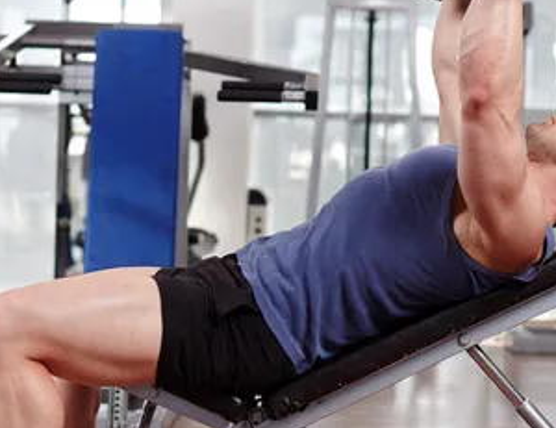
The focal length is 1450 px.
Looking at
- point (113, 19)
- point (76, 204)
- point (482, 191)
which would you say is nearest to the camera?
point (482, 191)

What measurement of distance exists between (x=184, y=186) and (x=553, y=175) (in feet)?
5.99

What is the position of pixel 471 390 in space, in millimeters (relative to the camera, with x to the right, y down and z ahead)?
(661, 601, 4923)

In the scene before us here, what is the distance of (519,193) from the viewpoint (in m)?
1.79

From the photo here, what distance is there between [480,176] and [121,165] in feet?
6.01

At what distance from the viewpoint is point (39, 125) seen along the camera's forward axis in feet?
22.3

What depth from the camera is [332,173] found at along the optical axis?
7294mm

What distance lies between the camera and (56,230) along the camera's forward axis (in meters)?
4.90

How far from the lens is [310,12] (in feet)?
24.5

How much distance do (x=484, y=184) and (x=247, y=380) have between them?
0.45 m

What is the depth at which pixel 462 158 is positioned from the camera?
1772 mm

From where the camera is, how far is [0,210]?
683 centimetres

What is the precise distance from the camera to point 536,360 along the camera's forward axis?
5.79 metres

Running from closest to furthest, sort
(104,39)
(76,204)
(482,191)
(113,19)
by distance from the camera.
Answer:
(482,191) → (104,39) → (113,19) → (76,204)

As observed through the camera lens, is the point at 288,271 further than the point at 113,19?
No

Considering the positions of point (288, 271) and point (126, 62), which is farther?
point (126, 62)

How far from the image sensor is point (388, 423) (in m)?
4.25

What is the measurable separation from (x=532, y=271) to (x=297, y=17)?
5626mm

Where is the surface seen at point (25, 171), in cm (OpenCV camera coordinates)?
(-118, -20, 679)

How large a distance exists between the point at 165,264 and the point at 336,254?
5.05ft

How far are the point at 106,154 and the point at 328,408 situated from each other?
1.62 metres

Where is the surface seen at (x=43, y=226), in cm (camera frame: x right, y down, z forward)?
(-109, 6, 680)

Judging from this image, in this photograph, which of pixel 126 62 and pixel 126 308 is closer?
pixel 126 308
